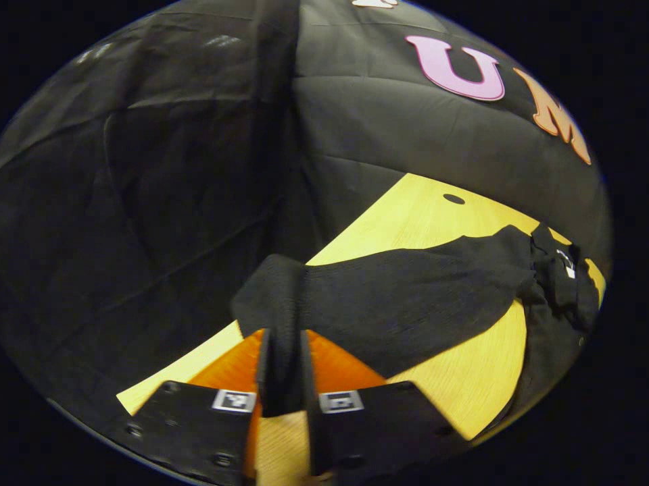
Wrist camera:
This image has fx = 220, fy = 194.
distance camera to the surface at (130, 337) ... 0.270 metres.
depth to the surface at (292, 174) ... 0.699 metres.
range to the surface at (357, 241) ... 0.255 metres.
depth of the surface at (422, 248) ... 0.248 metres.
closer: the surface at (412, 185) or the surface at (448, 250) ... The surface at (448, 250).
